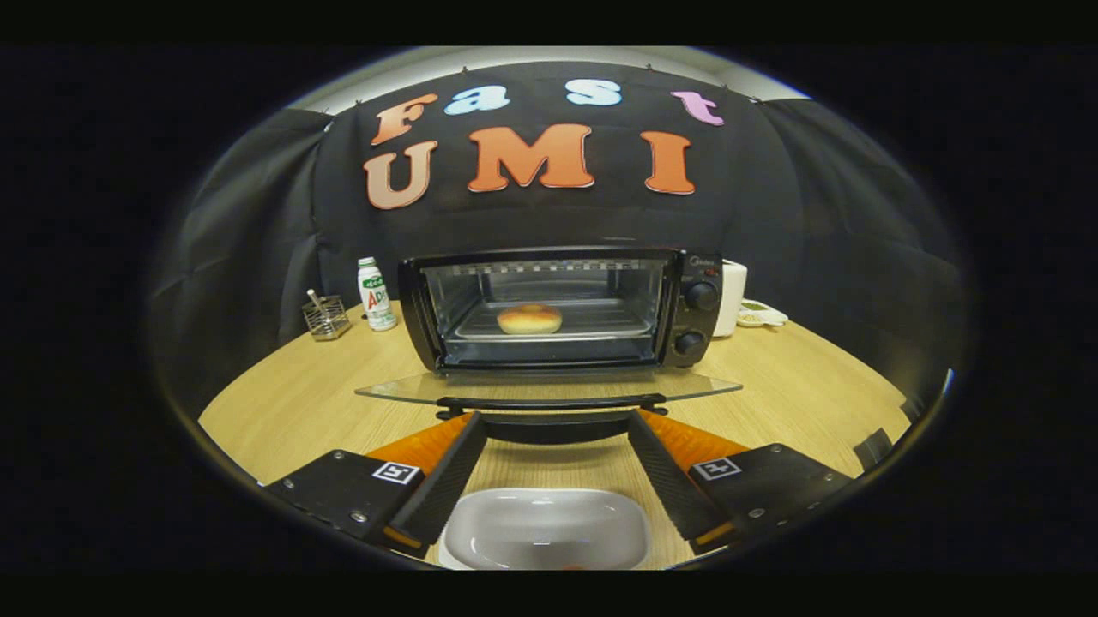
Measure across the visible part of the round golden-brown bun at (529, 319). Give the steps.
True size: about 7.8 cm
Edges: (497, 321), (561, 318)
Size in pixels = sqrt((561 - 497)^2 + (321 - 318)^2) = 64 px
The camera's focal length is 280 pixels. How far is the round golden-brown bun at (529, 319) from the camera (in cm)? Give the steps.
Depth = focal length * true size / size in pixels = 280 * 7.8 / 64 = 34.1 cm
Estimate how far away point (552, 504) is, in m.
0.169
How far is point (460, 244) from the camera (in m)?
0.819
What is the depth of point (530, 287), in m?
0.505
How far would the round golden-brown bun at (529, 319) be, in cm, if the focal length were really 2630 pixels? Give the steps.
Depth = focal length * true size / size in pixels = 2630 * 7.8 / 64 = 320.5 cm
